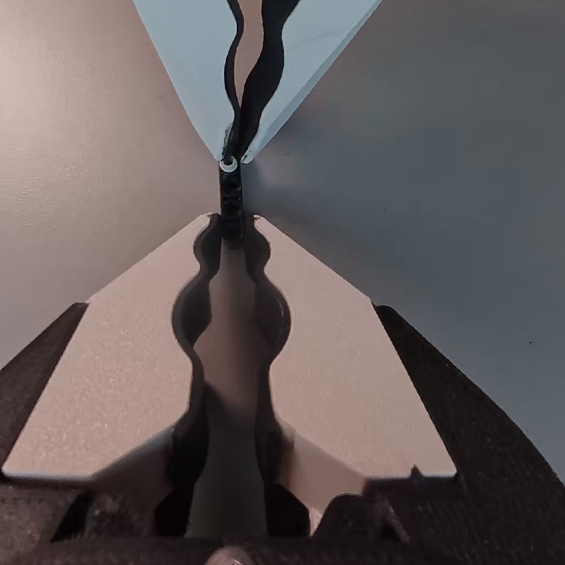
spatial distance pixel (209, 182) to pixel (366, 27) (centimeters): 9
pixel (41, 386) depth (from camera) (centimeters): 7
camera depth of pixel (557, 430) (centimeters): 15
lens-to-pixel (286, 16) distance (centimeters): 10
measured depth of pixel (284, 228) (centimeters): 16
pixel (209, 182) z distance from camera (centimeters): 16
